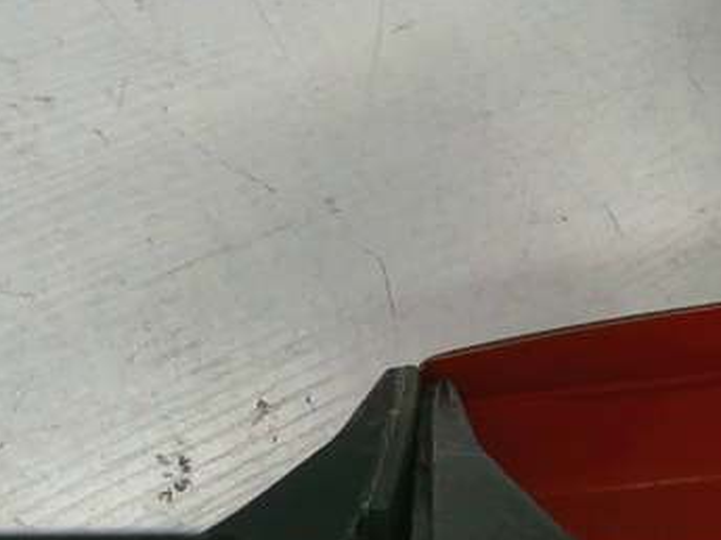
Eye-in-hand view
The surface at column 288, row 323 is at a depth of 219 mm.
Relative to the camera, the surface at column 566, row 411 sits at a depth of 151 mm.
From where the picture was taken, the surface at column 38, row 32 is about 238 mm away.
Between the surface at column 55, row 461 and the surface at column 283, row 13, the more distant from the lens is the surface at column 283, row 13.
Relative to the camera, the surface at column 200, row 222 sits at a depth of 225 mm.
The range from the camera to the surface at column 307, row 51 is 240 mm.
